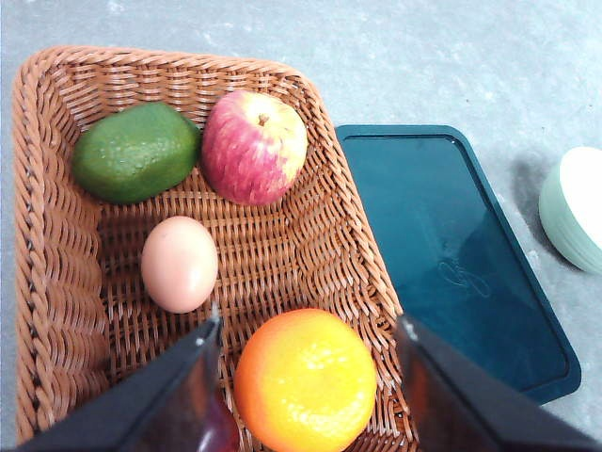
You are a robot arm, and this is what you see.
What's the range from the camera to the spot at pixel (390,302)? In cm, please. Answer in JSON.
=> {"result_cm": 26.4}
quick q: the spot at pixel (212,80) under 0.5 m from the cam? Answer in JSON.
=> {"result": true}
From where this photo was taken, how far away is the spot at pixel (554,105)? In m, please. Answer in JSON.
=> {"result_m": 0.566}
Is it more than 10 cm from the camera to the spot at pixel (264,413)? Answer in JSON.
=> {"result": true}
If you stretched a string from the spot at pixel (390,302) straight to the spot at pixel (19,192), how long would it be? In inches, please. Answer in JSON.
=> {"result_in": 8.4}
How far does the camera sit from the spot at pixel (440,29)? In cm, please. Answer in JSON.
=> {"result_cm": 56.3}
